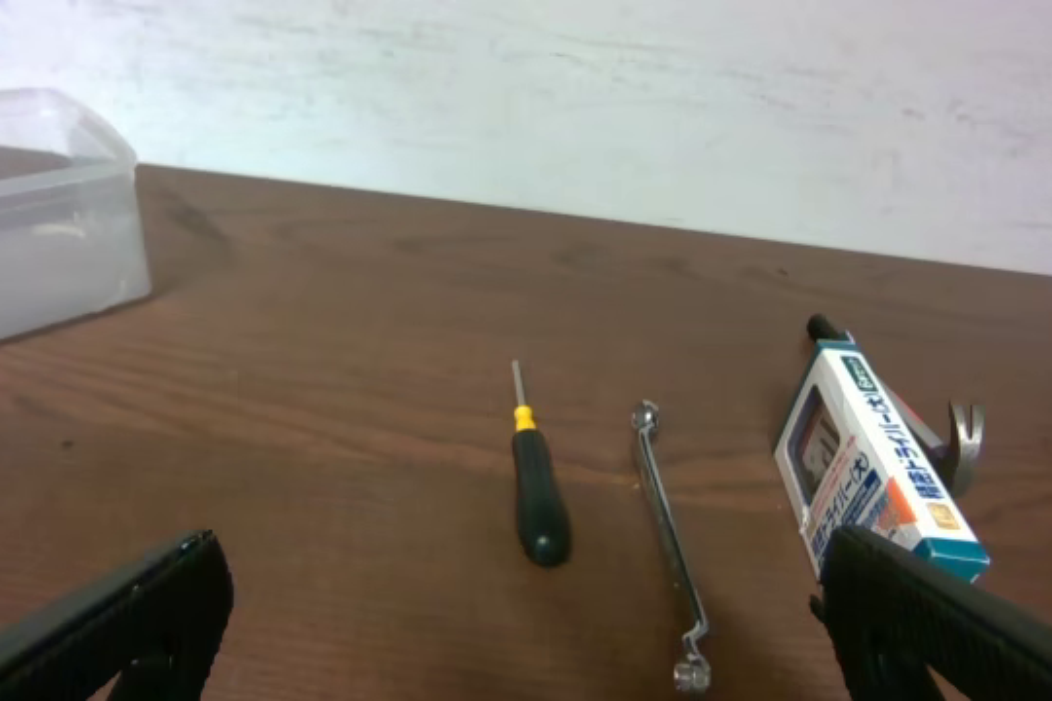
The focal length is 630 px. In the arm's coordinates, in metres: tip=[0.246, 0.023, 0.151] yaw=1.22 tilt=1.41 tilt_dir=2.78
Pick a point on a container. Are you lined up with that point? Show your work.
Container: at (18, 224)
Spot straight below the gripper: below the image
Gap right in the image ≈ -0.272 m
Gap up in the image ≈ 0.264 m
Image right, in the arm's axes = (cos(yaw), sin(yaw)) = (cos(1.22), sin(1.22)) = (0.344, 0.939)
Image up, in the arm's axes = (-sin(yaw), cos(yaw)) = (-0.939, 0.344)
Move = gap right × image right + gap up × image up = -0.272 × (0.344, 0.939) + 0.264 × (-0.939, 0.344) = (-0.341, -0.165) m
Target = tip + move = (0.246, 0.023) + (-0.341, -0.165) = (-0.095, -0.142) m
Length of the move = √((-0.341)² + (-0.165)²) = 0.379 m
Lined up (within 0.02 m)? 0.379 ≥ 0.02, so no
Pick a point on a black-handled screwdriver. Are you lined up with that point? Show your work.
Black-handled screwdriver: at (542, 509)
Spot straight below the gripper: below the image
Gap right in the image ≈ 0.022 m
Gap up in the image ≈ 0.143 m
Image right, in the arm's axes = (cos(yaw), sin(yaw)) = (cos(1.22), sin(1.22)) = (0.344, 0.939)
Image up, in the arm's axes = (-sin(yaw), cos(yaw)) = (-0.939, 0.344)
Move = gap right × image right + gap up × image up = 0.022 × (0.344, 0.939) + 0.143 × (-0.939, 0.344) = (-0.127, 0.070) m
Target = tip + move = (0.246, 0.023) + (-0.127, 0.070) = (0.119, 0.093) m
Length of the move = √((-0.127)² + 0.070²) = 0.145 m
Lined up (within 0.02 m)? 0.145 ≥ 0.02, so no
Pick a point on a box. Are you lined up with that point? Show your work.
Box: at (862, 479)
Spot straight below the gripper: below the image
Gap right in the image ≈ 0.154 m
Gap up in the image ≈ 0.133 m
Image right, in the arm's axes = (cos(yaw), sin(yaw)) = (cos(1.22), sin(1.22)) = (0.344, 0.939)
Image up, in the arm's axes = (-sin(yaw), cos(yaw)) = (-0.939, 0.344)
Move = gap right × image right + gap up × image up = 0.154 × (0.344, 0.939) + 0.133 × (-0.939, 0.344) = (-0.072, 0.190) m
Target = tip + move = (0.246, 0.023) + (-0.072, 0.190) = (0.174, 0.213) m
Length of the move = √((-0.072)² + 0.190²) = 0.203 m
Lined up (within 0.02 m)? 0.203 ≥ 0.02, so no
